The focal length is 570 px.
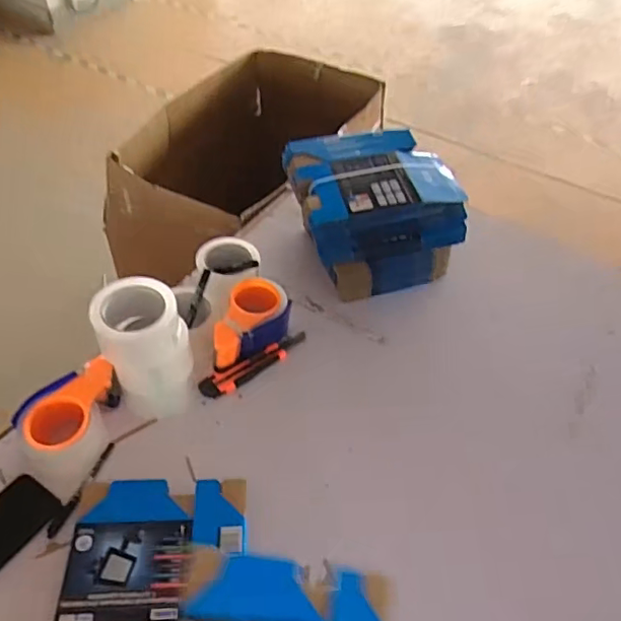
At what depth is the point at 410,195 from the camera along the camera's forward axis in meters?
0.890

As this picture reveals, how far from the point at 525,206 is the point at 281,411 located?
1666 millimetres

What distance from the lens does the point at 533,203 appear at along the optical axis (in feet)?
7.073

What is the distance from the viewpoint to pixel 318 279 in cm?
103.0

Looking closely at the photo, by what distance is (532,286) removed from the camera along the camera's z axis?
3.195 feet

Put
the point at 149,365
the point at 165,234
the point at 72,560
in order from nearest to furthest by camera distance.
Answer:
the point at 72,560 < the point at 149,365 < the point at 165,234

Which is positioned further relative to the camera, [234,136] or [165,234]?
[234,136]

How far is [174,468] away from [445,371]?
428mm

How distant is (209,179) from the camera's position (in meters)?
1.797

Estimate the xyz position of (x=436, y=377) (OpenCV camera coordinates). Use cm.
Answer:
(19.5, 10.4, 88.7)

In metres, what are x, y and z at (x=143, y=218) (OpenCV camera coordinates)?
(-0.358, -0.197, 1.233)

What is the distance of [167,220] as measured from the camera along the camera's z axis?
1.199 m

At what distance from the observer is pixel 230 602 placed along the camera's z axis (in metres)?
0.520

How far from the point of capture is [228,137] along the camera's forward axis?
1.749m

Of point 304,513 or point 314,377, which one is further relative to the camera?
point 314,377

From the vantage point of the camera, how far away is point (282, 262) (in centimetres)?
105.1

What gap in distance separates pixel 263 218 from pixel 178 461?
52.1cm

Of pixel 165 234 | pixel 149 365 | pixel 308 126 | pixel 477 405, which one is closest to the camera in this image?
pixel 149 365

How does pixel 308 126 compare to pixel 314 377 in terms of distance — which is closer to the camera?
pixel 314 377

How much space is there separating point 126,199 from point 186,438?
64.9cm

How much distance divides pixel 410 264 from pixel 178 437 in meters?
0.470

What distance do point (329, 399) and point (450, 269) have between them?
13.66 inches

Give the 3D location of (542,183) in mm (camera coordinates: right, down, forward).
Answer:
(883, -485, 2188)
